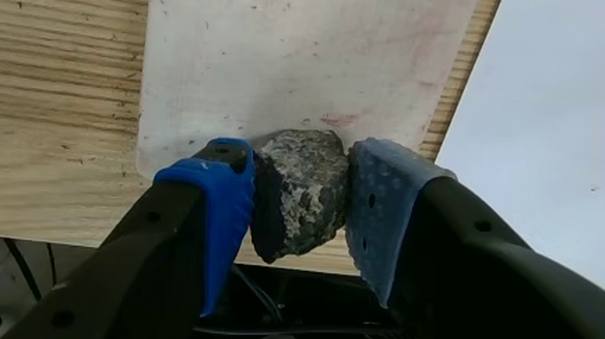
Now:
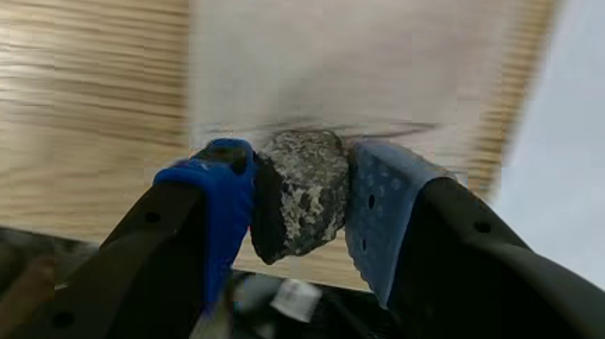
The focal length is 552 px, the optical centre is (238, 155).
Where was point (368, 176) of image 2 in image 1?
on the gripper
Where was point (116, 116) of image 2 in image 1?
[49, 99]
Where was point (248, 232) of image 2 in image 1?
on the gripper
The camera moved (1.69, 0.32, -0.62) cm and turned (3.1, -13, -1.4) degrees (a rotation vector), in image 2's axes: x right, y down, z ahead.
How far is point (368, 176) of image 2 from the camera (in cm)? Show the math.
In image 1: it moves with the camera, so can't triangulate
Depth by eye ~ 13.9 cm
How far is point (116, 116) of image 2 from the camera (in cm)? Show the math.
In image 1: (49, 99)
Lens distortion: small
Without the rotation = (49, 99) rotated by (-3.1, 13, 1.4) degrees = (182, 128)
Shift in x = 182 - 116 = 66 px
Pixels from centre = 182 - 238 = -56 px
Depth = (focal length * move right - pixels from centre * move ahead) / shift = (552 * 1.69 - (-56) * (-0.62)) / 66 = (932.88 - 34.72) / 66 = 898.16 / 66 = 13.6 cm
